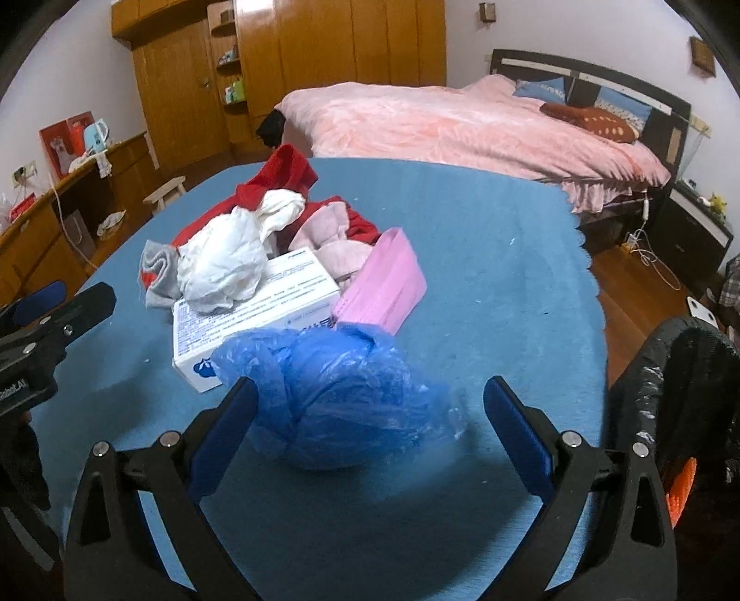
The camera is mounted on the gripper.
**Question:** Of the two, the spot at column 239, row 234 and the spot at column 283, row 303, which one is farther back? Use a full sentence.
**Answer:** As for the spot at column 239, row 234 and the spot at column 283, row 303, the farther away is the spot at column 283, row 303.

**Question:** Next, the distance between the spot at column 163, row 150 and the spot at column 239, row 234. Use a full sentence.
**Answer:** The vector from the spot at column 163, row 150 to the spot at column 239, row 234 has a length of 3740 millimetres.

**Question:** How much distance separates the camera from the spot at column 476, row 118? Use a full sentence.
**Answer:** The depth of the spot at column 476, row 118 is 596 millimetres.

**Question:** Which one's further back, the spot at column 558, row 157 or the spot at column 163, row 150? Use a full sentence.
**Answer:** Between the spot at column 558, row 157 and the spot at column 163, row 150, the more distant from the lens is the spot at column 163, row 150.

